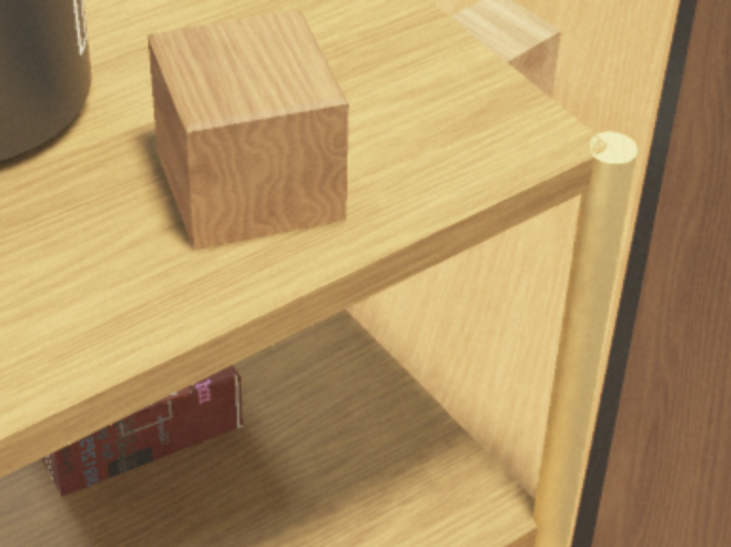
Question: Which is closer to where the photo was taken from, the spot at pixel (95, 94) or the cube at (249, 128)?
Options: the spot at pixel (95, 94) | the cube at (249, 128)
Answer: the cube at (249, 128)

Question: Looking at this photo, what's the depth of the spot at pixel (38, 48)?
Options: 68.0 cm | 43.3 cm | 27.6 cm
Answer: 43.3 cm

Question: What depth would a depth sensor at the camera report for the spot at pixel (19, 428)?
Options: 21.1 cm | 11.5 cm | 38.8 cm | 71.3 cm
Answer: 38.8 cm

Question: At what distance from the camera does the spot at pixel (249, 367) appear?
Options: 129.1 cm | 90.2 cm | 43.9 cm | 62.9 cm
Answer: 62.9 cm

Question: Along the viewing direction, how far away is the spot at pixel (709, 181)?
Options: 44.5 cm | 72.6 cm | 118.4 cm | 193.2 cm
Answer: 193.2 cm

Question: So how far away from us is the spot at pixel (0, 240) in this picture?
Options: 29.4 cm | 43.3 cm
Answer: 43.3 cm

